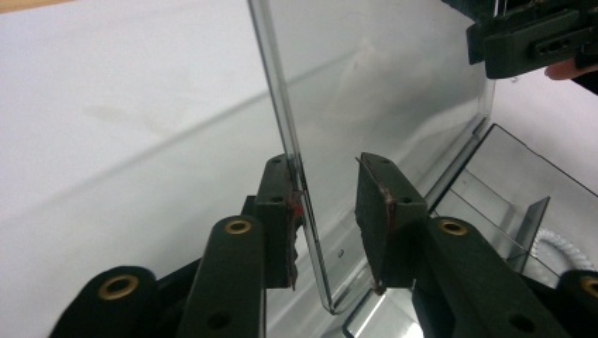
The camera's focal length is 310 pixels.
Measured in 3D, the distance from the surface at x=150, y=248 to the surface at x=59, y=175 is 68 mm.
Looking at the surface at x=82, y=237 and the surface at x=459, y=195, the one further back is the surface at x=459, y=195.
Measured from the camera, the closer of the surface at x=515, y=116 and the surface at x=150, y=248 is the surface at x=150, y=248.
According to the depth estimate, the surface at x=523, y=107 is 324 mm from the camera.
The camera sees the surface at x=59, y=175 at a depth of 167 mm.
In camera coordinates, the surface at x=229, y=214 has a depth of 176 mm.
